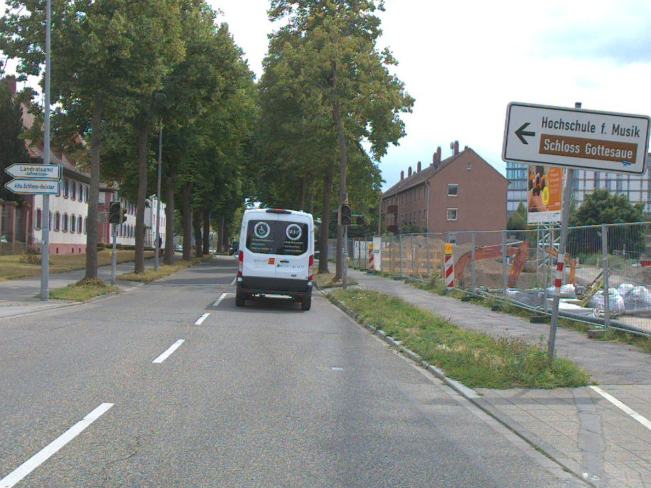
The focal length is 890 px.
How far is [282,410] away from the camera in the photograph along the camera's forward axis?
8521mm

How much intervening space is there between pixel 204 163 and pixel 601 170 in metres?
53.0

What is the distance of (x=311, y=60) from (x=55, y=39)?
40.6 feet

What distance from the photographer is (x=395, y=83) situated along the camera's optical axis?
42841 mm

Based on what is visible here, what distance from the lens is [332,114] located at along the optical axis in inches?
1443

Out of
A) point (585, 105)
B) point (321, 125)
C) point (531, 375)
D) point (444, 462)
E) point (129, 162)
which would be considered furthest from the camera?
point (129, 162)

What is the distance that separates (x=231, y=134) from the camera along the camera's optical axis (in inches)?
2368

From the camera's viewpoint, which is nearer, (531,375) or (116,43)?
(531,375)

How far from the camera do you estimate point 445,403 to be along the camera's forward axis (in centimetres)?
933

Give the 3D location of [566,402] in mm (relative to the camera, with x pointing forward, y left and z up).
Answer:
(9624, -2595, -1635)

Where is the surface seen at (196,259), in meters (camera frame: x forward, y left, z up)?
(69.24, 10.14, -1.11)

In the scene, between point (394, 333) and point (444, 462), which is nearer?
point (444, 462)

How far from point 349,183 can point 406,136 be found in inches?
144

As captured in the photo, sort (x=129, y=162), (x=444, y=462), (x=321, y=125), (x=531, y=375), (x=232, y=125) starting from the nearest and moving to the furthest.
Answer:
(x=444, y=462) < (x=531, y=375) < (x=321, y=125) < (x=129, y=162) < (x=232, y=125)

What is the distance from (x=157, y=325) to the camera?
17121mm

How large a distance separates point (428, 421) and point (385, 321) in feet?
31.9

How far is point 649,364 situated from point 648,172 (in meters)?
3.01

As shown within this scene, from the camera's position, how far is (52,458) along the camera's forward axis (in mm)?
6233

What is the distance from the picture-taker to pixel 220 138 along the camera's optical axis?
63871 mm

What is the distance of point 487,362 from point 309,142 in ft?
84.2

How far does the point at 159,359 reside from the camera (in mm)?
11784

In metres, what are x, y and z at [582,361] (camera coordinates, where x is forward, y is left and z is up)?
(12.73, -3.67, -1.60)
